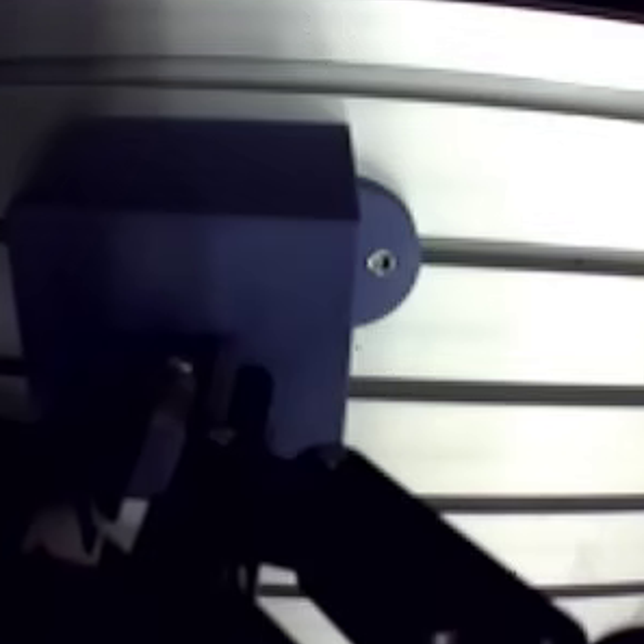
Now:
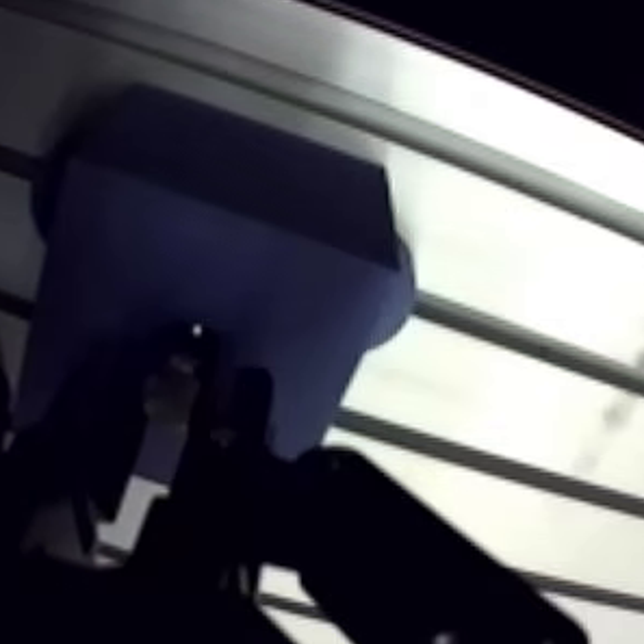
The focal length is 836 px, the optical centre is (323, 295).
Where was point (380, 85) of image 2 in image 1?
[320, 44]
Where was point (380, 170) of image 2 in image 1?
[342, 128]
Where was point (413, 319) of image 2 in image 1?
[425, 268]
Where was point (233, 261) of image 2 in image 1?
[199, 253]
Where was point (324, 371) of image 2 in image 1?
[323, 349]
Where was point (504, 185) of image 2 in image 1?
[478, 105]
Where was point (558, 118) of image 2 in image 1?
[509, 20]
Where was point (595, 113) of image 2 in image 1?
[548, 5]
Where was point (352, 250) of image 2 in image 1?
[314, 206]
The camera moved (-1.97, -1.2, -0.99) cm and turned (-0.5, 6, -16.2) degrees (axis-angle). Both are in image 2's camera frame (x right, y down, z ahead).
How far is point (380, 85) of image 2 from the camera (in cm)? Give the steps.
In image 1: (320, 44)
Lens distortion: too large to triangulate
Estimated depth ≈ 22.6 cm
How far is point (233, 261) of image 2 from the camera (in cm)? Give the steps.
In image 1: (199, 253)
Lens distortion: small
With the camera's turn undone = (199, 253) rotated by (0.5, -6, 16.2) degrees = (127, 199)
Parallax in x = 127 - 233 = -106 px
Pixels from centre = 127 - 323 = -196 px
Depth = (focal length * move right - pixels from centre * move ahead) / parallax = (836 * (-1.97) - (-196) * (-0.99)) / (-106) = (-1646.92 - 194.04) / (-106) = -1840.96 / (-106) = 17.4 cm
